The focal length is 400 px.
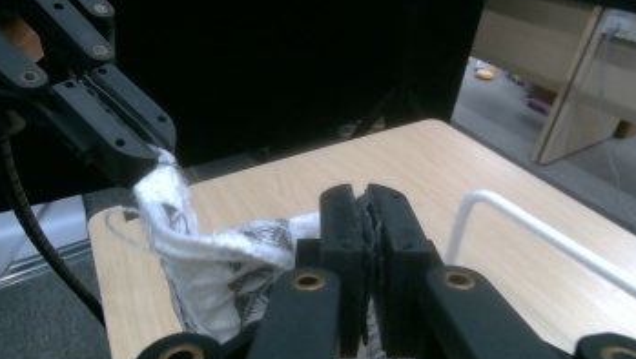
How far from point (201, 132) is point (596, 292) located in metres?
1.19

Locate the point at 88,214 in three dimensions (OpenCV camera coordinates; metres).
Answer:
(-0.810, 0.123, 1.397)

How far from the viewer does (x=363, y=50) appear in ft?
4.77

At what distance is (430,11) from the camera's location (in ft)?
4.68

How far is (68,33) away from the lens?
146 millimetres

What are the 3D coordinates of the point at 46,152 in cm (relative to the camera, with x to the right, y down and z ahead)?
(-78.3, -7.9, 114.5)

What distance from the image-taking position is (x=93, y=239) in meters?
0.47

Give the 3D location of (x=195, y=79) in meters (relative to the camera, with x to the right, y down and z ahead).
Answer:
(-0.375, -0.308, 1.228)

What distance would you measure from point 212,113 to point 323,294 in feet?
4.35

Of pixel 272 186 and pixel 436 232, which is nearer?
pixel 436 232

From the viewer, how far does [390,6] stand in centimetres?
140.9

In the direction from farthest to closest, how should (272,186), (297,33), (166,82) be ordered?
(297,33), (166,82), (272,186)

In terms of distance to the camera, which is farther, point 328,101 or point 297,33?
point 328,101

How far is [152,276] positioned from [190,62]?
0.91m

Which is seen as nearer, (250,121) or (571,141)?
(250,121)

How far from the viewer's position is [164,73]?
1.17 m

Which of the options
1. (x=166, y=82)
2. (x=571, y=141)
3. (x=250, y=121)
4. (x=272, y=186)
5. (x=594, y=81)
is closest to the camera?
(x=272, y=186)

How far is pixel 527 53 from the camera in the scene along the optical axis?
1.69 metres

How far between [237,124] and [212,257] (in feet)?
4.37

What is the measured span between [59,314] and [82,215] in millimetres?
398

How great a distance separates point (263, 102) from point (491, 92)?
1594 millimetres

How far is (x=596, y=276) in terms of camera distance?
17.31 inches

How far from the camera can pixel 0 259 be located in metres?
1.20
